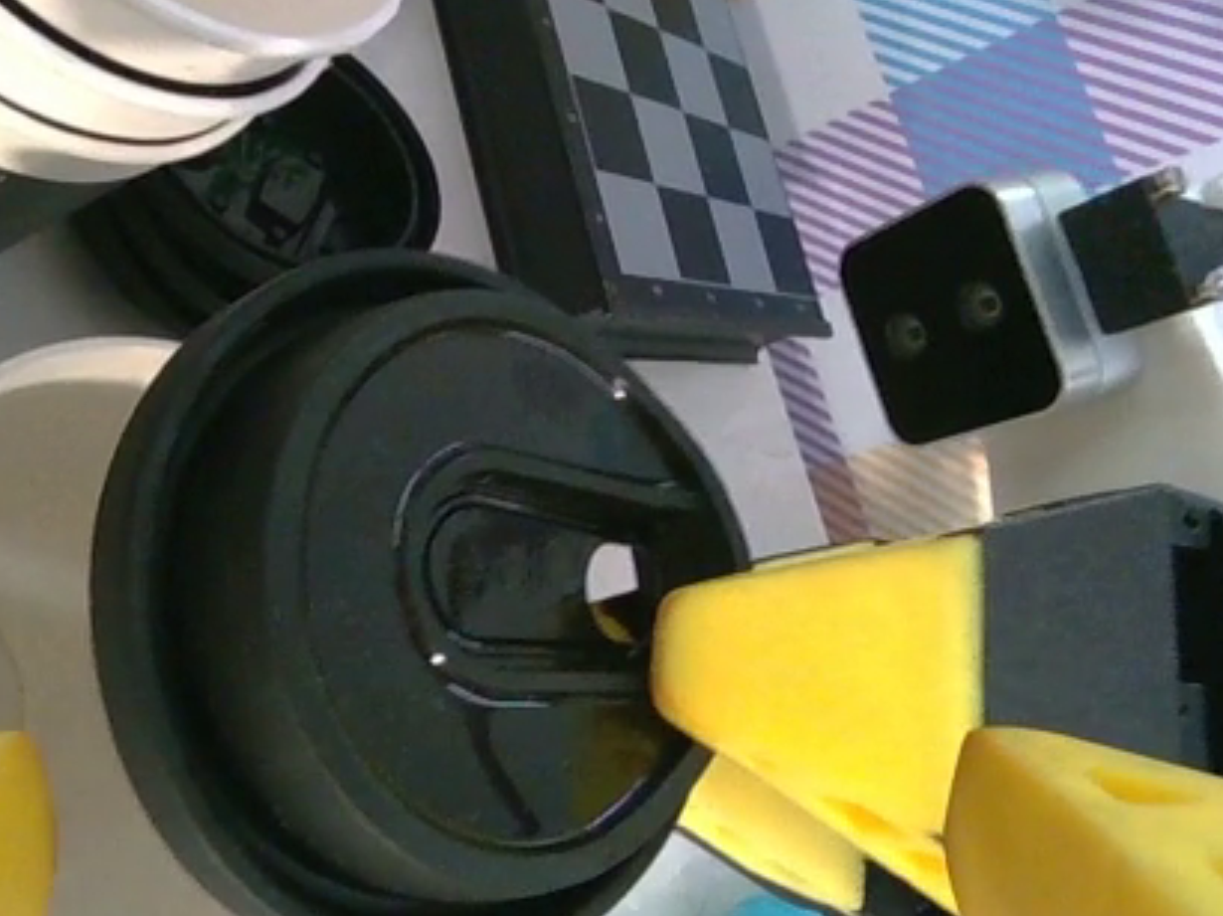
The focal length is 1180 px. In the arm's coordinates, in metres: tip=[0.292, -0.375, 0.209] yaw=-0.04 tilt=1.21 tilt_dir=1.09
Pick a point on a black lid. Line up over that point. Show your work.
Black lid: at (383, 723)
Where the gripper would land: (213, 849)
Gap right in the picture ≈ 0.012 m
Gap up in the picture ≈ 0.012 m
Picture right, in the arm's axes = (cos(yaw), sin(yaw)) = (cos(-0.04), sin(-0.04)) = (0.999, -0.040)
Picture up, in the arm's axes = (-sin(yaw), cos(yaw)) = (0.040, 0.999)
Move = gap right × picture right + gap up × picture up = 0.012 × (0.999, -0.040) + 0.012 × (0.040, 0.999) = (0.012, 0.012) m
Target = tip + move = (0.292, -0.375) + (0.012, 0.012) = (0.304, -0.363) m
Distance to move = √(0.012² + 0.012²) = 0.017 m
Already lined up (within 0.02 m)? 0.017 < 0.02, so yes
